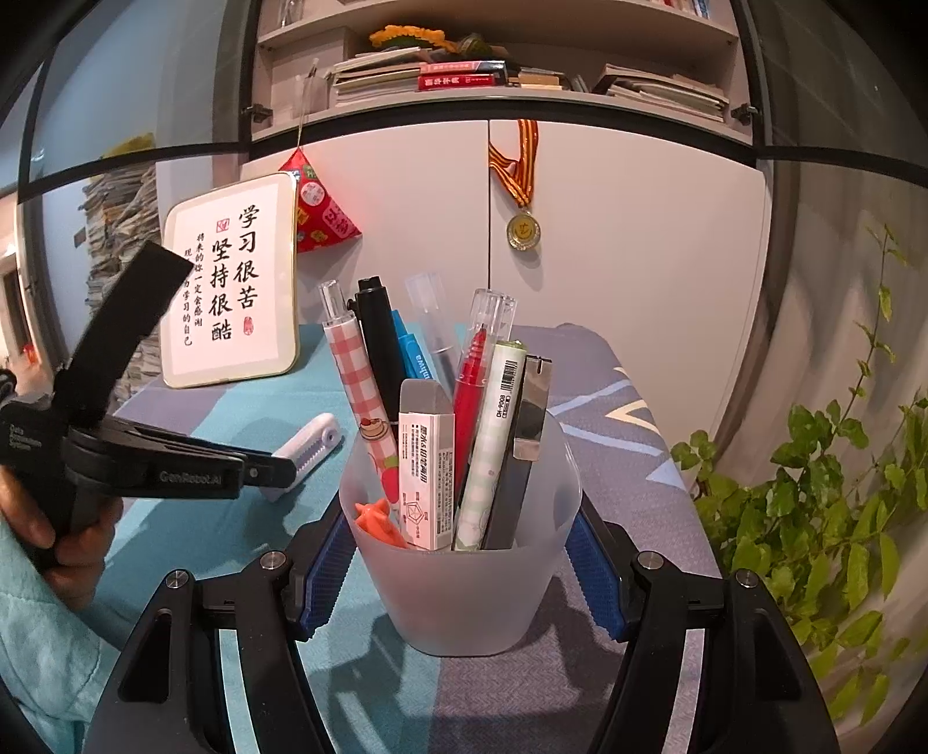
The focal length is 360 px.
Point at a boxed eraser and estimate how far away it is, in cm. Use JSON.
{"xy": [427, 414], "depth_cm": 10.4}
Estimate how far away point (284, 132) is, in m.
0.511
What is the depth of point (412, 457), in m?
0.106
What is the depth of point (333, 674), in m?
0.115
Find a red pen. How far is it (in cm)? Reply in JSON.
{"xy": [491, 310], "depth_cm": 11.2}
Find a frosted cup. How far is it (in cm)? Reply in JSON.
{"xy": [449, 603], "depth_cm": 9.4}
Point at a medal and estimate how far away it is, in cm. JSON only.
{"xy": [523, 231], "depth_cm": 53.1}
